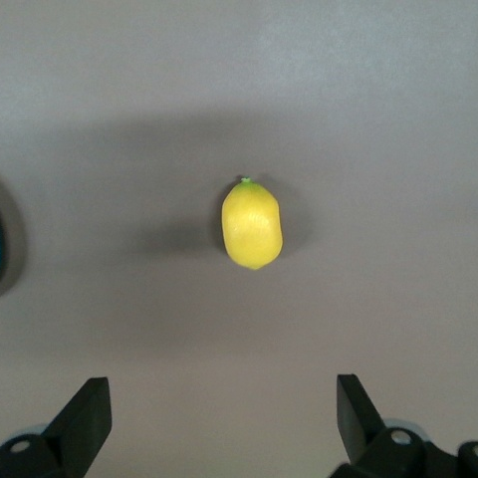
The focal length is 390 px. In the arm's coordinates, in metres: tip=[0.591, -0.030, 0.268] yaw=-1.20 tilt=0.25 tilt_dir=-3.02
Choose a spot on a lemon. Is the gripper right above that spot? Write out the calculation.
Lemon: pixel (251, 224)
Where the gripper would land: (249, 226)
Offset right in the image ≈ 0.002 m
Offset up in the image ≈ 0.002 m
Image right, in the arm's axes = (cos(yaw), sin(yaw)) = (cos(-1.20), sin(-1.20)) = (0.362, -0.932)
Image up, in the arm's axes = (-sin(yaw), cos(yaw)) = (0.932, 0.362)
Move = offset right × image right + offset up × image up = 0.002 × (0.362, -0.932) + 0.002 × (0.932, 0.362) = (0.003, -0.001) m
Target = tip + move = (0.591, -0.030) + (0.003, -0.001) = (0.594, -0.031) m
Length of the move = √(0.003² + (-0.001)²) = 0.003 m
Lined up (within 0.02 m)? 0.003 < 0.02, so yes
